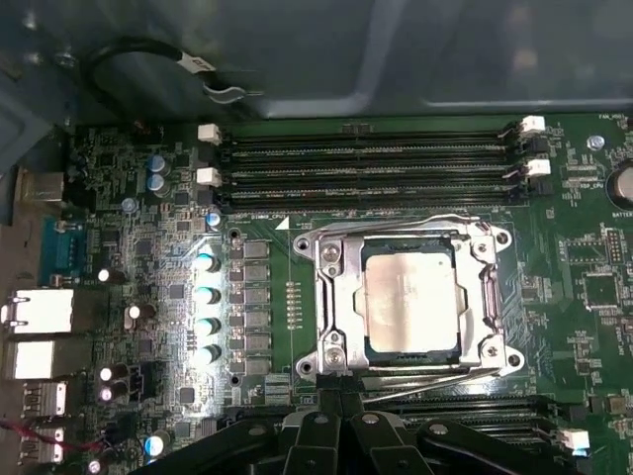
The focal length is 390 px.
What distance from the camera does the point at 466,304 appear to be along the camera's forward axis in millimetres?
177

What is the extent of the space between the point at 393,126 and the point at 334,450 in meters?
0.153

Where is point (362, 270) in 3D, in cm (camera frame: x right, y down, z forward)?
(2.1, 1.3, 18.0)

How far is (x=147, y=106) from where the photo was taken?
7.13 inches

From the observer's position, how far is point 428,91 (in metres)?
0.179

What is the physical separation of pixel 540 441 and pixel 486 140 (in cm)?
14.0

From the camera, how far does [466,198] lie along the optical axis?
0.189 meters

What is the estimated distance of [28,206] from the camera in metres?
0.165

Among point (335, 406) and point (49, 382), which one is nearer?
point (335, 406)

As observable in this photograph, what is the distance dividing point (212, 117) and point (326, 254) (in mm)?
89

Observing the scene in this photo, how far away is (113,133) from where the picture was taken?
195mm

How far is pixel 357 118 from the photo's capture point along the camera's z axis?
0.646ft

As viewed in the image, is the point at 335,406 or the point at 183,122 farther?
the point at 183,122

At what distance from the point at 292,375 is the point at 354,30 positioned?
0.145 m

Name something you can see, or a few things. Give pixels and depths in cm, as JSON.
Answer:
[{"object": "motherboard", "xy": [149, 256], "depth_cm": 18.6}, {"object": "cpu", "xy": [411, 300], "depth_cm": 17.6}]

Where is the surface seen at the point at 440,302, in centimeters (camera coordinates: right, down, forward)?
(5.6, 2.7, 17.6)

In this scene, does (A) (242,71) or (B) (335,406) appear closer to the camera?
(B) (335,406)

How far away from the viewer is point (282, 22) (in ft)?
0.448
